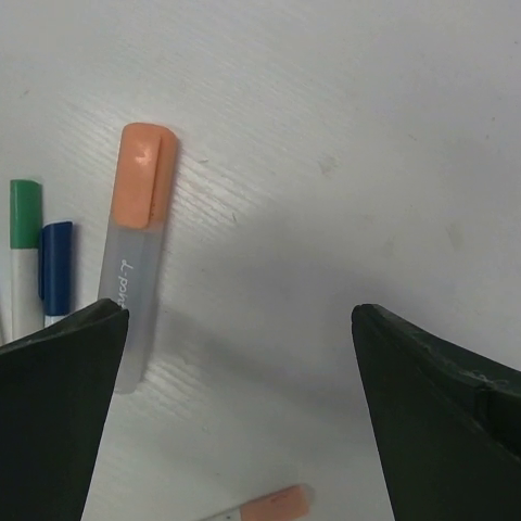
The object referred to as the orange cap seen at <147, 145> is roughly 4 cm long.
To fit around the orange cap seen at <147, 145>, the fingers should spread 2 cm.
